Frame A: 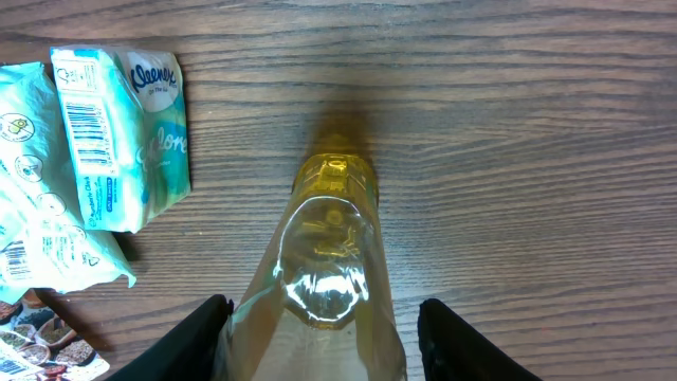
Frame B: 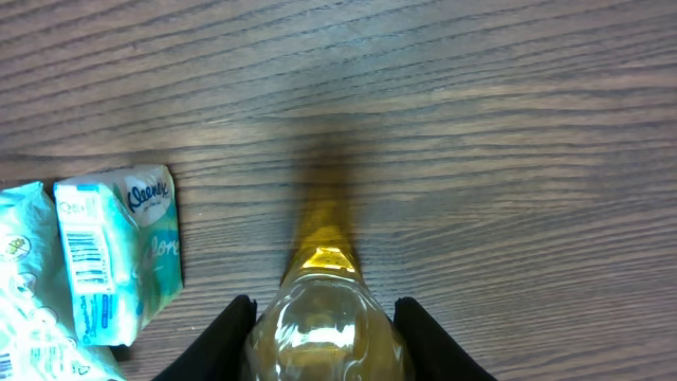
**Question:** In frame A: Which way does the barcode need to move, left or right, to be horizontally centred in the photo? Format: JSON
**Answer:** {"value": "right"}

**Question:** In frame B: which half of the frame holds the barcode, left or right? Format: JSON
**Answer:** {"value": "left"}

